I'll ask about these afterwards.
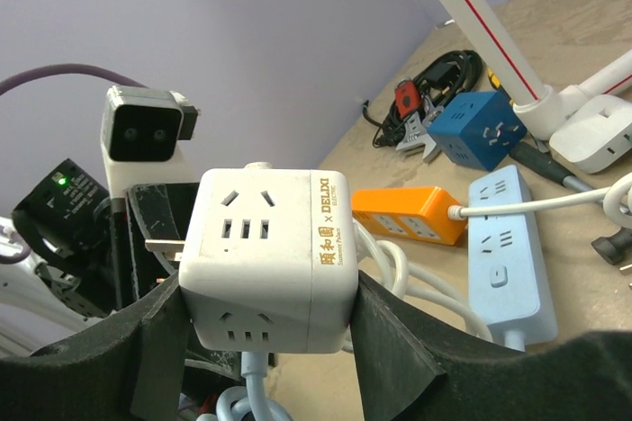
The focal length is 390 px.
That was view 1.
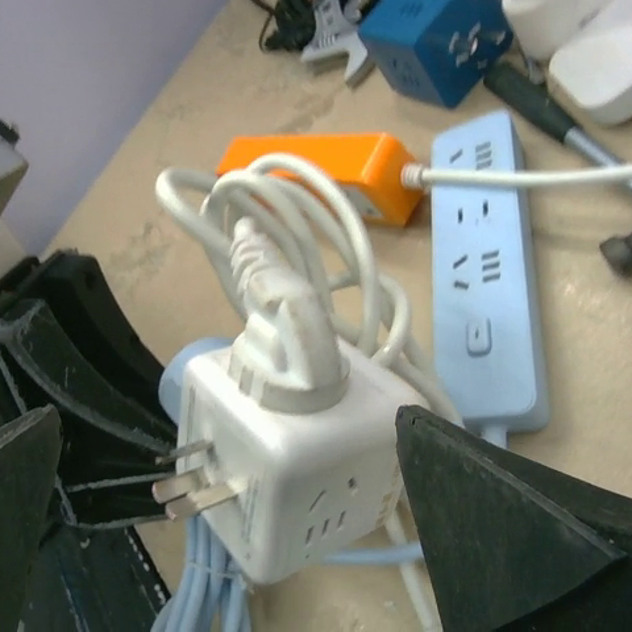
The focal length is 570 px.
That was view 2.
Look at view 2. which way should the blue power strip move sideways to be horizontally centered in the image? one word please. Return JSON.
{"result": "left"}
